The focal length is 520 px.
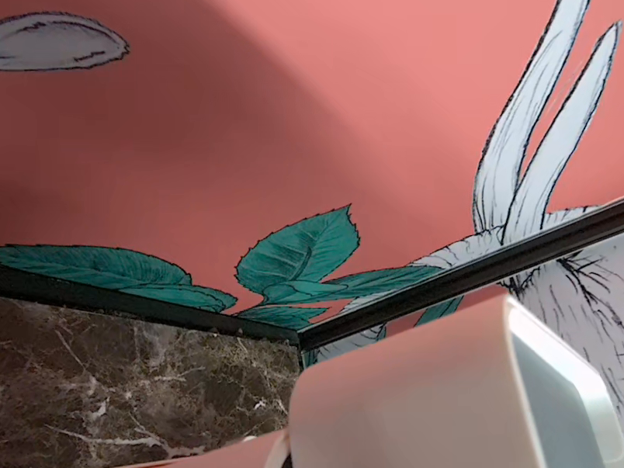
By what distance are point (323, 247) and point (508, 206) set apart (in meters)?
0.237

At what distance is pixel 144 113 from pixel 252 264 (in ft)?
0.893

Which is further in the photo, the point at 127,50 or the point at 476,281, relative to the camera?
the point at 476,281

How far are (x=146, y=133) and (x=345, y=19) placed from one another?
0.177 m

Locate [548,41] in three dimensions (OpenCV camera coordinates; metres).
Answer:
(0.190, -0.142, 0.423)

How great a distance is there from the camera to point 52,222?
505 mm

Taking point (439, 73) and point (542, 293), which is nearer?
point (439, 73)

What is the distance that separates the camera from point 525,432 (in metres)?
0.092

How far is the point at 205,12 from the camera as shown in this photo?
35.2cm

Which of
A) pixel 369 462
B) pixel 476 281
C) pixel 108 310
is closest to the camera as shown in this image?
pixel 369 462

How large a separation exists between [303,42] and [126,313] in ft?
1.276

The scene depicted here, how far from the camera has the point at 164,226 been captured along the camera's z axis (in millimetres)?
546

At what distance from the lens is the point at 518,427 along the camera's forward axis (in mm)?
93

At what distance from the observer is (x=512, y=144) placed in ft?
1.753

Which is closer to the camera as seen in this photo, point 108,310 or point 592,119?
point 592,119

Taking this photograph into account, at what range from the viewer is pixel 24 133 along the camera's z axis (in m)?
0.412

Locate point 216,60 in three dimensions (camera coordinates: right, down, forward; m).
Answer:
(-0.065, -0.111, 0.385)

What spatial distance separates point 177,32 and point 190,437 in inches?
17.12

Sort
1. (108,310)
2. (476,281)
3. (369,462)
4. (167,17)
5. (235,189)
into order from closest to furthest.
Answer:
1. (369,462)
2. (167,17)
3. (235,189)
4. (108,310)
5. (476,281)

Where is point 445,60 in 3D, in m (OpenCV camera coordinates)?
(0.107, -0.126, 0.422)

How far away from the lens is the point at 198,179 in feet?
1.621

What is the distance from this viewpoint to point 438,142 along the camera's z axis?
51.0cm

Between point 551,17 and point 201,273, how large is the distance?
44.6cm
